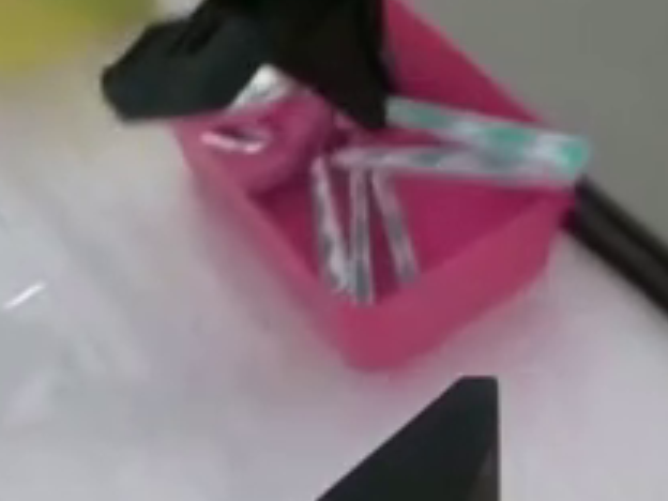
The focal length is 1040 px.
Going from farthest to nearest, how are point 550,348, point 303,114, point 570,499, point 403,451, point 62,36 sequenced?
point 62,36, point 303,114, point 550,348, point 570,499, point 403,451

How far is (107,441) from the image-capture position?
0.458 metres

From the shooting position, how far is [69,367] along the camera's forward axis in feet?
1.582

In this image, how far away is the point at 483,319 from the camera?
1.554ft

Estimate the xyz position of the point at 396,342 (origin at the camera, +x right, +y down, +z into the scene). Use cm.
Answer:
(2.8, 3.9, 44.6)

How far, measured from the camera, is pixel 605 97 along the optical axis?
1710mm

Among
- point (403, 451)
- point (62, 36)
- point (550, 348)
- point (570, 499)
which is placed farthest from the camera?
point (62, 36)

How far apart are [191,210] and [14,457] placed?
143 millimetres

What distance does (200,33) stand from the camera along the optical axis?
36.3 centimetres

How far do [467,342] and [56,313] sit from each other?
0.190m

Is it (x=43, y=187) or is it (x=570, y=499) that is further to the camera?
(x=43, y=187)

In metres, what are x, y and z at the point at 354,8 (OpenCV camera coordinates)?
(0.009, -0.094, 0.405)

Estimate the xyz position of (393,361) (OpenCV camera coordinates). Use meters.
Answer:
(0.028, 0.048, 0.457)

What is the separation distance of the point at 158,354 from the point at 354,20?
0.176 metres

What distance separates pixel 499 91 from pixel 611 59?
1386mm

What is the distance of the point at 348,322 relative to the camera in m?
0.429

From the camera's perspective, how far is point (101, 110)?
0.579 meters

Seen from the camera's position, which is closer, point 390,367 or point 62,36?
point 390,367

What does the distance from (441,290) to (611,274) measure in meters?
0.099

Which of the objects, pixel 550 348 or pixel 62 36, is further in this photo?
pixel 62 36

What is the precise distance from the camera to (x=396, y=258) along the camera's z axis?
0.486m

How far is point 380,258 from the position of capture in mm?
490

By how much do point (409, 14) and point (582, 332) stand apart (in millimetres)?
175
